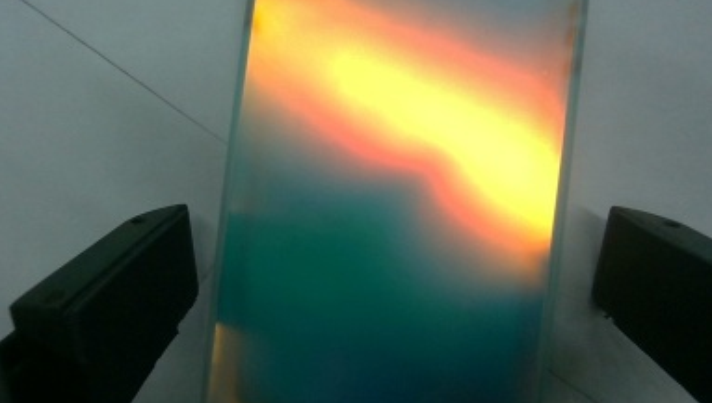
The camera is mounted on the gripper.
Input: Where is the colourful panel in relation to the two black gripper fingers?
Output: Between them
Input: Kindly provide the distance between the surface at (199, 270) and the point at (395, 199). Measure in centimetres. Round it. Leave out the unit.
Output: 5
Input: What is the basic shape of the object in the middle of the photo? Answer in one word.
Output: Rectangle
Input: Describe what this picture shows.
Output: A flat, glassy panel with blurry glowing yellow, orange and teal colours lies on a pale surface between two black gripper fingers.
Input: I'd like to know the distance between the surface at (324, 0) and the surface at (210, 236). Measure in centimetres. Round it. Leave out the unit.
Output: 6
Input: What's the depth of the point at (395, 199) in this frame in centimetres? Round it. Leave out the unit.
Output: 9
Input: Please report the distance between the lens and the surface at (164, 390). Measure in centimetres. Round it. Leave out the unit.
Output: 9
